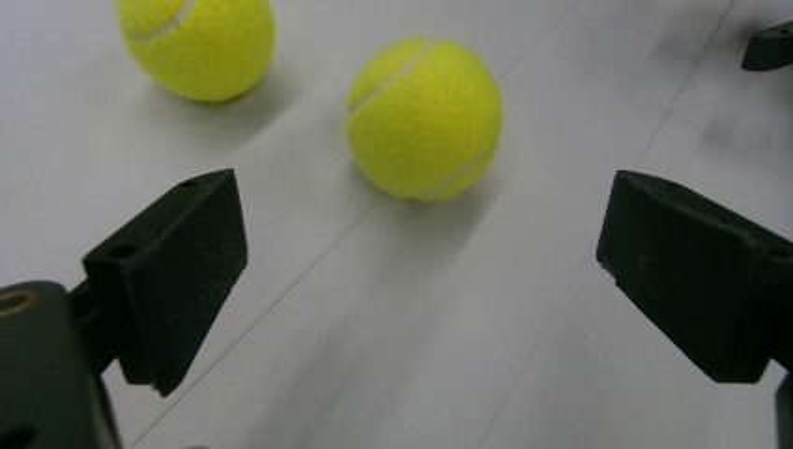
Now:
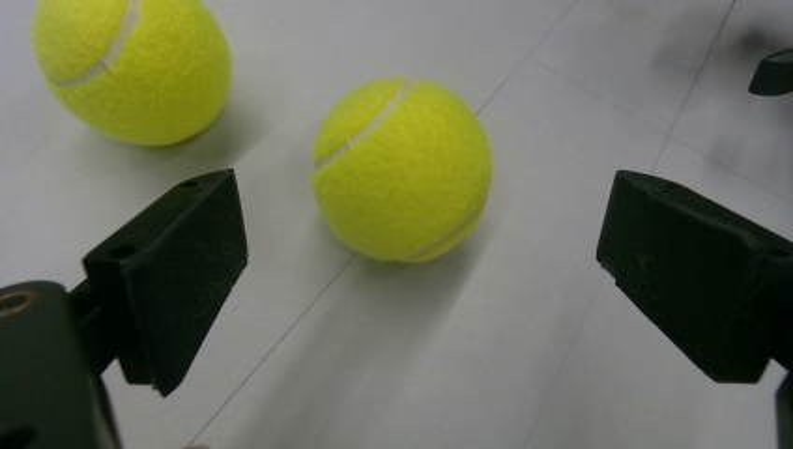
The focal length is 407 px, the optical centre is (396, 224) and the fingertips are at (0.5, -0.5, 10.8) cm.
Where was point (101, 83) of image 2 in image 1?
[172, 36]
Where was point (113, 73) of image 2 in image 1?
[182, 28]
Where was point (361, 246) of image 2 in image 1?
[387, 177]
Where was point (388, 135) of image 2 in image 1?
[415, 77]
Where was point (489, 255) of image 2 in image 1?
[499, 205]
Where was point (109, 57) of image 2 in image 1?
[181, 14]
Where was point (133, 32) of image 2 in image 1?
out of view
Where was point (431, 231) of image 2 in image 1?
[449, 162]
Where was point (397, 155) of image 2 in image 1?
[422, 93]
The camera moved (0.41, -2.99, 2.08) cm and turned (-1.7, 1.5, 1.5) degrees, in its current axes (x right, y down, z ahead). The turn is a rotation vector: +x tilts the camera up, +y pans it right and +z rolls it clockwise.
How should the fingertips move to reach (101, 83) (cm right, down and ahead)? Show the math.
Same point in image 1: (172, 36)
Lens distortion: small
Corrected for the turn = (172, 36) rotated by (1.7, -1.5, -1.5) degrees = (149, 24)
Parallax in y = 24 - 83 = -59 px
Pixels from centre = 24 - 224 = -200 px
Depth = (focal length * move down - pixels from centre * move ahead) / parallax = (407 * (-2.99) - (-200) * 2.08) / (-59) = (-1216.93 - (-416)) / (-59) = -800.93 / (-59) = 13.6 cm
Right of the camera: about -10.0 cm
Down from the camera: about -4.8 cm
Offset = (right, down, depth) - fingertips = (-10.0, -4.8, 13.6) - (0.5, -0.5, 10.8) = (-10.5, -4.3, 2.8) cm
Would closing now pinch that exact spot? no
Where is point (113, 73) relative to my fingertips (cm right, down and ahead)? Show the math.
Same point in image 1: (182, 28)
Lens distortion: small
Corrected for the turn = (182, 28) rotated by (1.7, -1.5, -1.5) degrees = (159, 16)
Parallax in y = 16 - 73 = -57 px
Pixels from centre = 16 - 224 = -208 px
Depth = (focal length * move down - pixels from centre * move ahead) / parallax = (407 * (-2.99) - (-208) * 2.08) / (-57) = (-1216.93 - (-432.64)) / (-57) = -784.29 / (-57) = 13.8 cm
Right of the camera = (x - centre x) * depth / focal length = (113 - 396) * 13.8 / 407 = -9.6 cm
Down from the camera = (y - centre y) * depth / focal length = (73 - 224) * 13.8 / 407 = -5.1 cm
Offset = (right, down, depth) - fingertips = (-9.6, -5.1, 13.8) - (0.5, -0.5, 10.8) = (-10.1, -4.6, 3.0) cm
Would closing now pinch that exact spot? no
